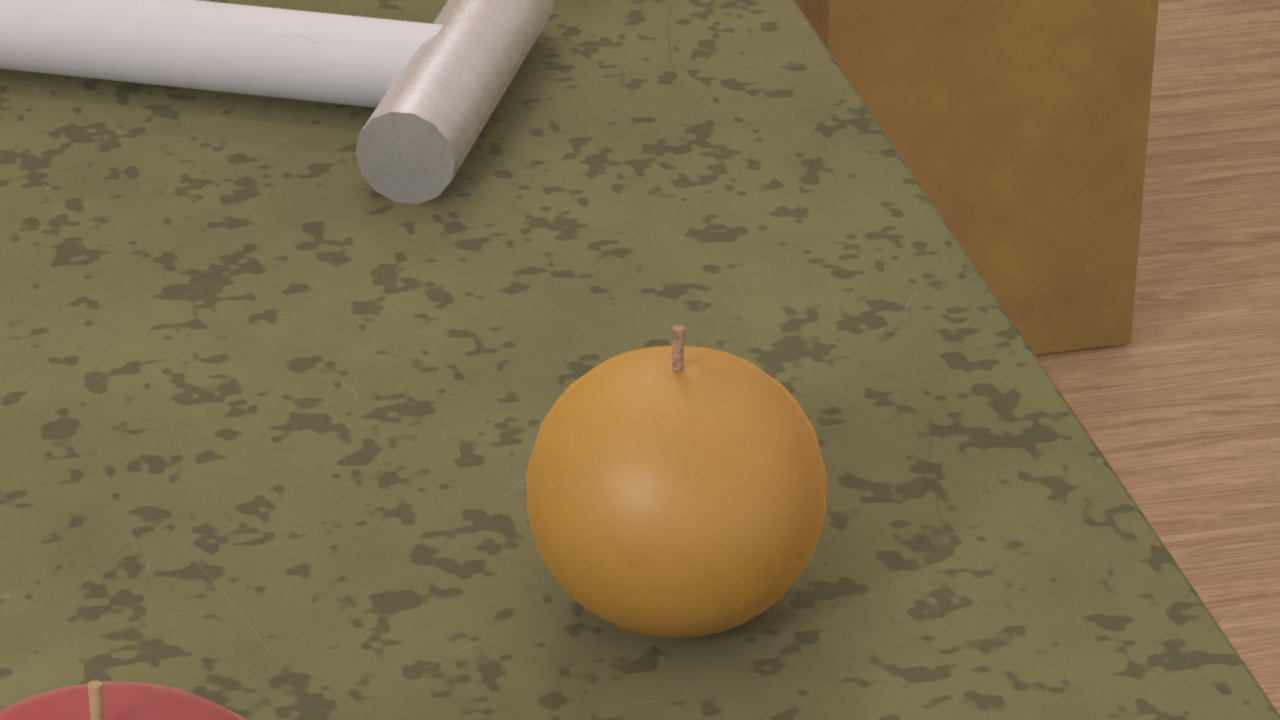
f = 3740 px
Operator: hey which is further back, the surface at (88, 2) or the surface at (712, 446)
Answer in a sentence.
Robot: Out of the surface at (88, 2) and the surface at (712, 446), the one further from the camera is the surface at (88, 2).
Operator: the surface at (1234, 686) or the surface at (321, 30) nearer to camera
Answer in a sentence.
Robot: Between the surface at (1234, 686) and the surface at (321, 30), the lens is nearest to the surface at (1234, 686).
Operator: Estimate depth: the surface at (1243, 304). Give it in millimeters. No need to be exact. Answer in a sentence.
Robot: Along the camera's viewing axis, the surface at (1243, 304) is 2462mm out.
